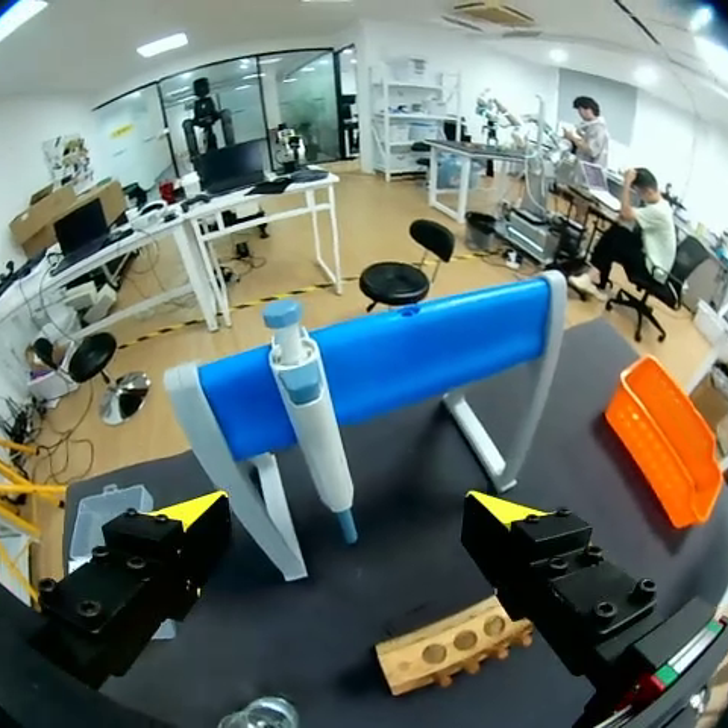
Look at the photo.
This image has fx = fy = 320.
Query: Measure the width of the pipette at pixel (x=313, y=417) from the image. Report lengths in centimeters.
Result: 2cm
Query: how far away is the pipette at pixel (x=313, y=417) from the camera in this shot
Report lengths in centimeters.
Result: 16cm
